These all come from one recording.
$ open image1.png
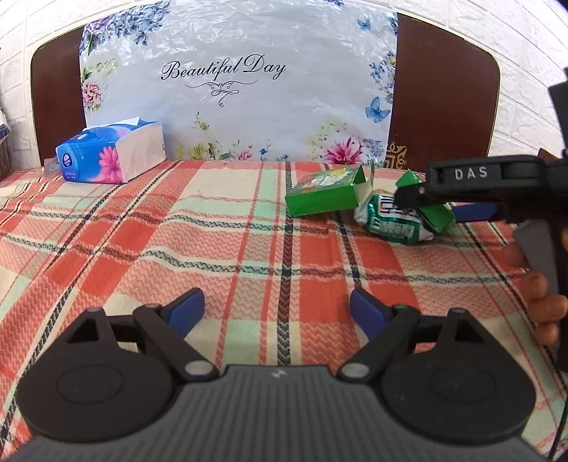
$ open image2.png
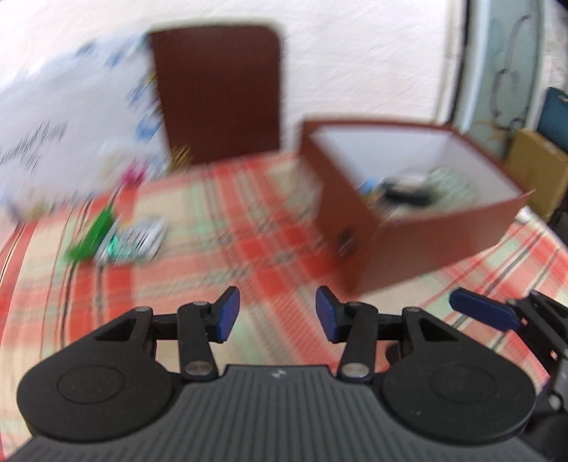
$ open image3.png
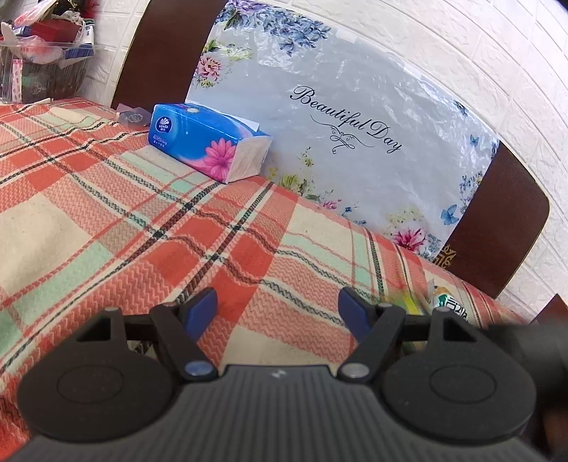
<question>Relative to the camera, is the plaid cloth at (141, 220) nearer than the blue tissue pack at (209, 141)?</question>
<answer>Yep</answer>
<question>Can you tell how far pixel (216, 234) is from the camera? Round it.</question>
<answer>Its depth is about 21 cm.</answer>
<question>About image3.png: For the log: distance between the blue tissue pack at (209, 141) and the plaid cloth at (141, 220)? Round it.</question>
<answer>Best guess: 13 cm.</answer>
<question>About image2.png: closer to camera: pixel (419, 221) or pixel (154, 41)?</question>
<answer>Pixel (419, 221) is nearer the lens.</answer>
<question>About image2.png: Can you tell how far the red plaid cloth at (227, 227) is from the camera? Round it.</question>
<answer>Its depth is about 31 cm.</answer>
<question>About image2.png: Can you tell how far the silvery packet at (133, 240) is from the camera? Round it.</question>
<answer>The camera is 26 cm from the silvery packet at (133, 240).</answer>
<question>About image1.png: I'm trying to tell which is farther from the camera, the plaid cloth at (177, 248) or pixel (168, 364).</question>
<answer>The plaid cloth at (177, 248) sits farther back.</answer>
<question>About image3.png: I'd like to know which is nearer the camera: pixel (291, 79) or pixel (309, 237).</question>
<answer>I'd say pixel (309, 237).</answer>
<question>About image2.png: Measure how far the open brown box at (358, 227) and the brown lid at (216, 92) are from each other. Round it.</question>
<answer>Roughly 31 cm in a straight line.</answer>
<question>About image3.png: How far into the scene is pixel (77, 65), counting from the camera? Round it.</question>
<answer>I'd say 33 cm.</answer>
